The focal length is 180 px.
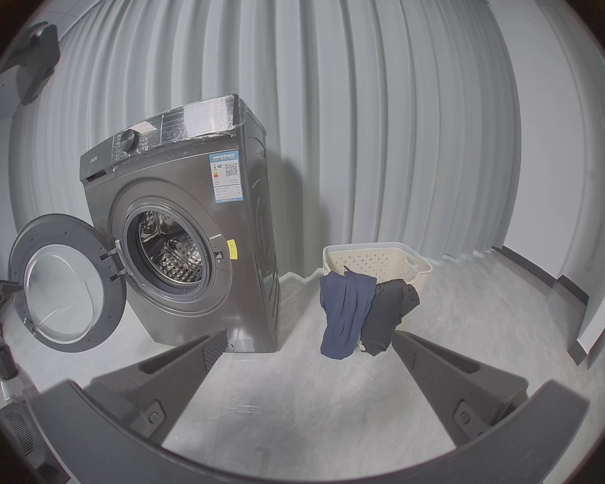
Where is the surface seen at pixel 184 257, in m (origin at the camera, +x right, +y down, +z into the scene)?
(-0.569, 0.074, 0.749)

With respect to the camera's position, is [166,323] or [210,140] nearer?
[210,140]

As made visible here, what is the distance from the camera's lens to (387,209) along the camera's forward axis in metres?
1.006

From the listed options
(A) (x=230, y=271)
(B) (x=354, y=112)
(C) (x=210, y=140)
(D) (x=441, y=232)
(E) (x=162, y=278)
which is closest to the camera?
(C) (x=210, y=140)

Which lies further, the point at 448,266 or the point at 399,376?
the point at 448,266

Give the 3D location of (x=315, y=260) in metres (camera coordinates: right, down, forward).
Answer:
(0.081, 0.113, 1.093)

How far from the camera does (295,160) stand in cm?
82.9

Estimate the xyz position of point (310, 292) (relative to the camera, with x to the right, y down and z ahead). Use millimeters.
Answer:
(43, 288, 985)

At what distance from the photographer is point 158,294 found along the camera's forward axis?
1.582ft

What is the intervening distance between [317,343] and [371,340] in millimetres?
234

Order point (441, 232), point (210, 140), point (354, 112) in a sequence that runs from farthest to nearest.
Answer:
point (441, 232)
point (354, 112)
point (210, 140)

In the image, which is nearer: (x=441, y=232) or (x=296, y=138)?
(x=296, y=138)

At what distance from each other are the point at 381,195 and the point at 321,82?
0.709 metres

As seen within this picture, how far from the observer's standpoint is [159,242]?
2.190ft

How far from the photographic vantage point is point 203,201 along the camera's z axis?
14.62 inches

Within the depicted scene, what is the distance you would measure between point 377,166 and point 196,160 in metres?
0.850

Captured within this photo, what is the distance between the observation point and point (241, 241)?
41.6 centimetres

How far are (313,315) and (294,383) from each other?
1.131 feet

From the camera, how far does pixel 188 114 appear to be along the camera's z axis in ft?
0.947

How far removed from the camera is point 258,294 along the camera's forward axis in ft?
1.593

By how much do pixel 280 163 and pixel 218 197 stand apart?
59.4 cm

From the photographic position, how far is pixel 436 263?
3.816ft

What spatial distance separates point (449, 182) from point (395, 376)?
1.200m
